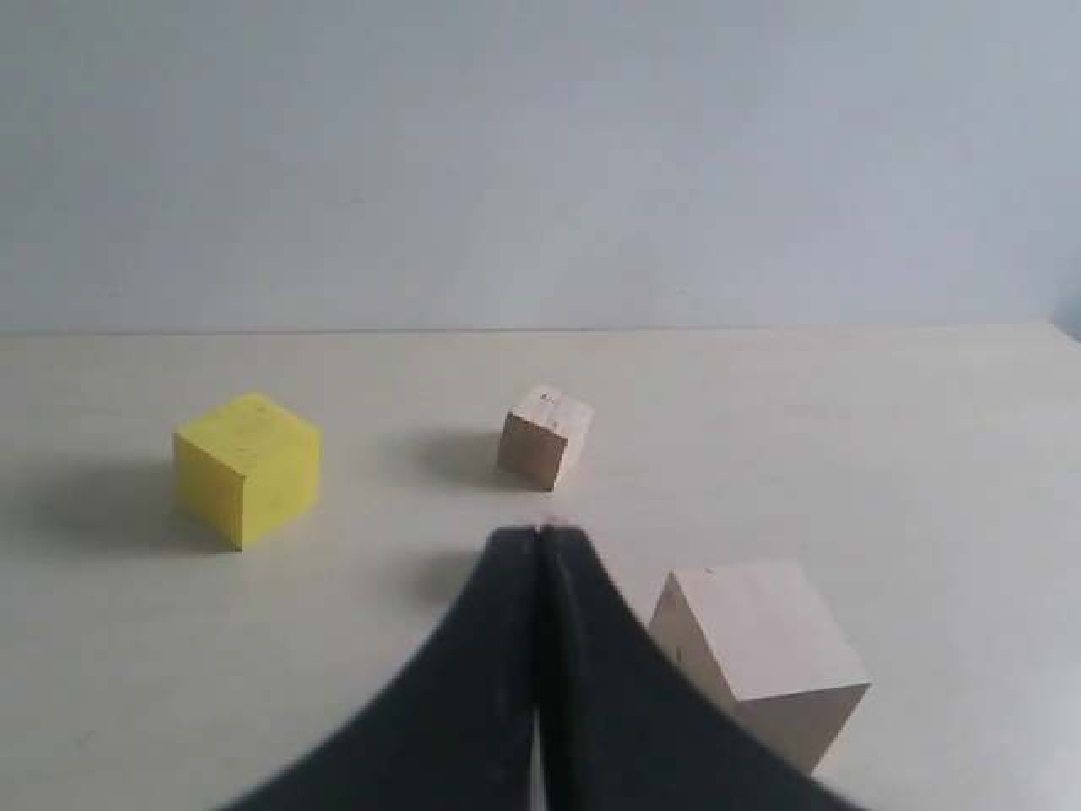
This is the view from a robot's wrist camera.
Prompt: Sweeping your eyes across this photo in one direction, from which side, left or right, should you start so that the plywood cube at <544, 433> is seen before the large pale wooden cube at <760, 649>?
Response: Left

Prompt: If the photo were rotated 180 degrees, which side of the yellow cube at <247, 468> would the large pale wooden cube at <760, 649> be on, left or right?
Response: Left

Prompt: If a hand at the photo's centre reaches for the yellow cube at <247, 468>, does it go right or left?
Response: Left

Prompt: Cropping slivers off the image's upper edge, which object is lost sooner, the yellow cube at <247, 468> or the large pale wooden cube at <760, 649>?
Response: The yellow cube

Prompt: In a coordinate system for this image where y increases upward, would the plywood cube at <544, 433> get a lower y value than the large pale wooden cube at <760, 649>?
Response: No

